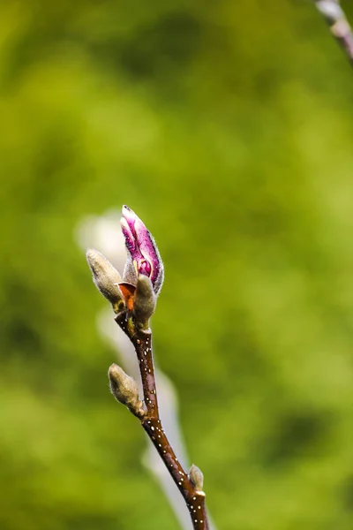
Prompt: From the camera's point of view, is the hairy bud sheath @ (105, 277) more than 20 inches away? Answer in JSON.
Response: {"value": false}

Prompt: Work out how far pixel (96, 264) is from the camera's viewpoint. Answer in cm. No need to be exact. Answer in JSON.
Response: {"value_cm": 30}

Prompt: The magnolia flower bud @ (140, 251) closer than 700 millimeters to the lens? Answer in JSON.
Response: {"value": true}

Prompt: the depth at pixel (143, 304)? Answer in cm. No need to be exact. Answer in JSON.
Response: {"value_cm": 29}

